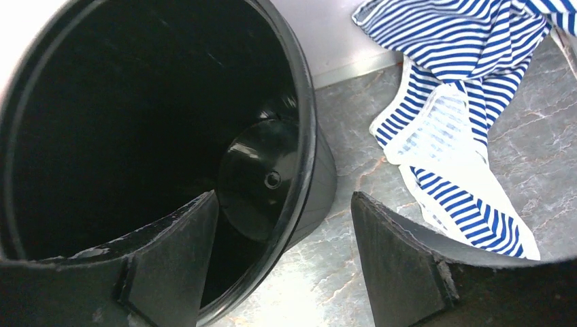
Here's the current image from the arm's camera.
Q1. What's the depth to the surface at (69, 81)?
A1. Roughly 9.1 inches

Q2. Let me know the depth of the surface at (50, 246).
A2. Roughly 8.5 inches

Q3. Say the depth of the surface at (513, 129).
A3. Roughly 13.6 inches

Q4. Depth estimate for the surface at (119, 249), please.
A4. Roughly 3.0 inches

